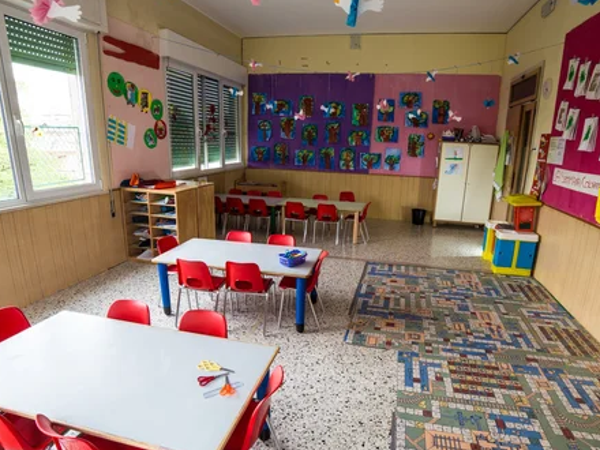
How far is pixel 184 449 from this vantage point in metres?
1.37

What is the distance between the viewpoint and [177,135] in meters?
6.69

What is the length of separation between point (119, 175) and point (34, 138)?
1.20 meters

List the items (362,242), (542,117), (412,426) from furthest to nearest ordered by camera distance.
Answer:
(362,242), (542,117), (412,426)

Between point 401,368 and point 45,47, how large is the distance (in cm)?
487

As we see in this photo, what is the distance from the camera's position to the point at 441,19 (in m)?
7.05

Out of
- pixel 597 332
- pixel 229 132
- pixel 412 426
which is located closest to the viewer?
pixel 412 426

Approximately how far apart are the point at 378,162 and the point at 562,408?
6.66m

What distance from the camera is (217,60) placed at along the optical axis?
7472 millimetres

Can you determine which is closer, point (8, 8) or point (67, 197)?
point (8, 8)

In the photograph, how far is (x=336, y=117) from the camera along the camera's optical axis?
8691mm

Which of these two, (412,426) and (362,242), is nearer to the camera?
(412,426)

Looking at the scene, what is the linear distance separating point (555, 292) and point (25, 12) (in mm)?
6530

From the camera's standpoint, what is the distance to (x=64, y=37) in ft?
14.7

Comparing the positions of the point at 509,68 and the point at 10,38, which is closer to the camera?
the point at 10,38

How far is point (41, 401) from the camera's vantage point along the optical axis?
1.64 m

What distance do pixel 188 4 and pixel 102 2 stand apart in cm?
229

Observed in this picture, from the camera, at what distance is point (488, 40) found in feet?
25.1

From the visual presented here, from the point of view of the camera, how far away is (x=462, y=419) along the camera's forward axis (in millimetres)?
2470

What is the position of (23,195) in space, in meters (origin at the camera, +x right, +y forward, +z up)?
(-2.86, 4.04, 0.30)

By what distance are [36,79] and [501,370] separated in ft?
17.5

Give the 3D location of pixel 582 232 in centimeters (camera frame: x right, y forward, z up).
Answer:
(299, 388, -8)

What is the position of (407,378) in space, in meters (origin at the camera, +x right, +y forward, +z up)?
(0.85, 2.91, -1.21)
